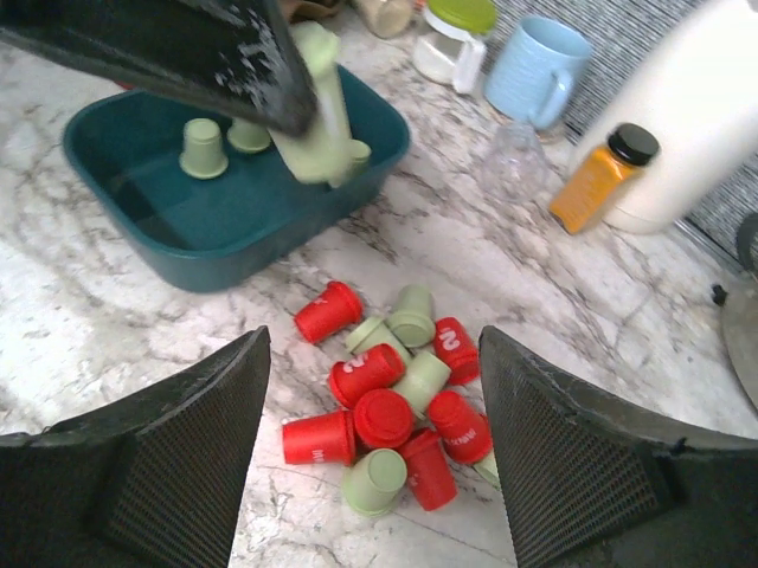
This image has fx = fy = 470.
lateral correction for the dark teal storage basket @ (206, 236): left
